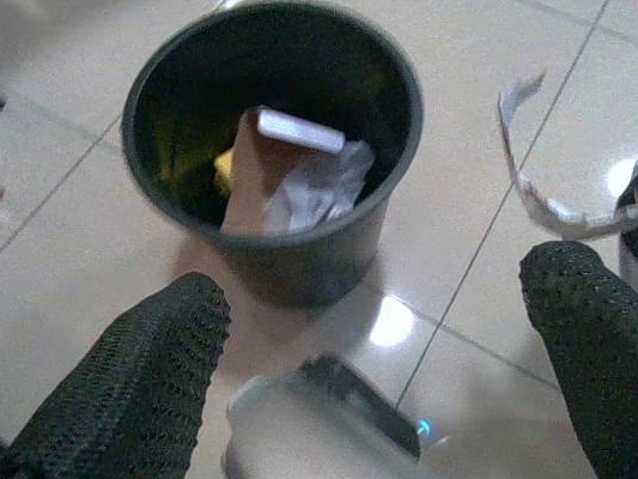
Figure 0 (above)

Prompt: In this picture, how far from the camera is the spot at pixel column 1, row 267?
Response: approx. 66.5 centimeters

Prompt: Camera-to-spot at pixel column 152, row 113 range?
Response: approx. 44.8 centimeters

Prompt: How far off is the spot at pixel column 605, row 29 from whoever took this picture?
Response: approx. 74.6 centimeters

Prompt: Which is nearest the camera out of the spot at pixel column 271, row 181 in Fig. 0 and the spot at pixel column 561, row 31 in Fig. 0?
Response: the spot at pixel column 271, row 181 in Fig. 0

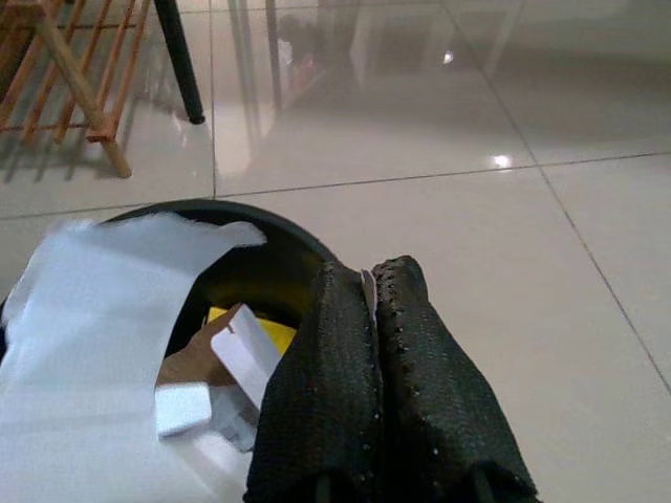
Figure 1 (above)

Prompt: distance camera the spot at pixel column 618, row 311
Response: approx. 57.9 centimeters

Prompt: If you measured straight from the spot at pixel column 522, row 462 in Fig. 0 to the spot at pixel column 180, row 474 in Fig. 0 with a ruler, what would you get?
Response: approx. 53.9 centimeters

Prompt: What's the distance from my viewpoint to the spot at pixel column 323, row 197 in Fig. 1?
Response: approx. 67.4 centimeters

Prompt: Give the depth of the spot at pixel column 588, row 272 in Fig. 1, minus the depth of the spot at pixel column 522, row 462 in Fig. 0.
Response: 10.0 centimeters

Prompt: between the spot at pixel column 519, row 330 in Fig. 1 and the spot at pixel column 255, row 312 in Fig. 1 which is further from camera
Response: the spot at pixel column 519, row 330 in Fig. 1

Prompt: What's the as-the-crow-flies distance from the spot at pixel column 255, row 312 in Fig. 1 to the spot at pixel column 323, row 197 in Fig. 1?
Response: approx. 29.6 centimeters

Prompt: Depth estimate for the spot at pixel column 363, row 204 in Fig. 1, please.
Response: approx. 66.7 centimeters

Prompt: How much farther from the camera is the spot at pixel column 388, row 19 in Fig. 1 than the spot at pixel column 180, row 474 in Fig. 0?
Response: 85.8 centimeters

